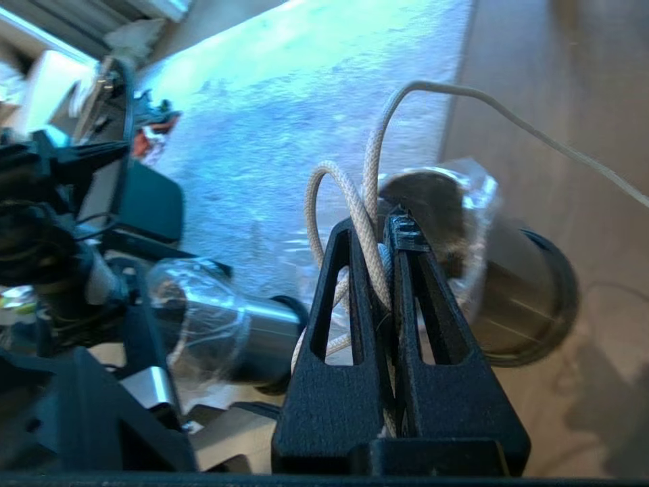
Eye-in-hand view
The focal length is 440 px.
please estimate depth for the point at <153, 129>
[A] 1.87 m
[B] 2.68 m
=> A
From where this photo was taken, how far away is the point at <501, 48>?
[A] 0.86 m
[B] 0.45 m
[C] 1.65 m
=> A
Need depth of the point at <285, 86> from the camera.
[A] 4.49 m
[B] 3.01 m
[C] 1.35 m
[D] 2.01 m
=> C
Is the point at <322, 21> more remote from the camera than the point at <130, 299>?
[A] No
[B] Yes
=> B
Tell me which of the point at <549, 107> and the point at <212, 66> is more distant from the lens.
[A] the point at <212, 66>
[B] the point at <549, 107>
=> A
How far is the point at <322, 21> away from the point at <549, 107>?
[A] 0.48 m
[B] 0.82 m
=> B
